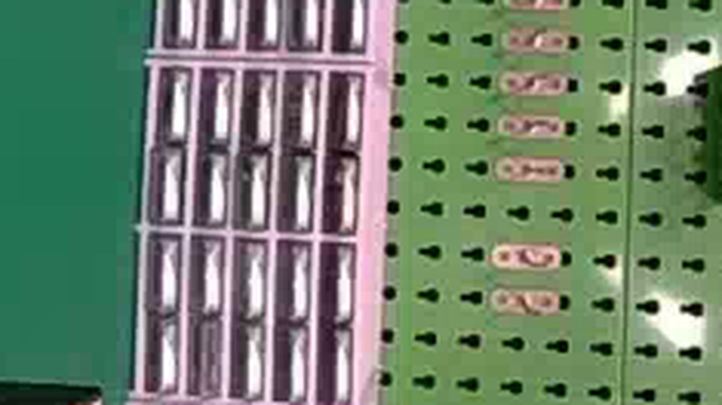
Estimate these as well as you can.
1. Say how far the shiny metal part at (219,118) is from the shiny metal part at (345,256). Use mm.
177
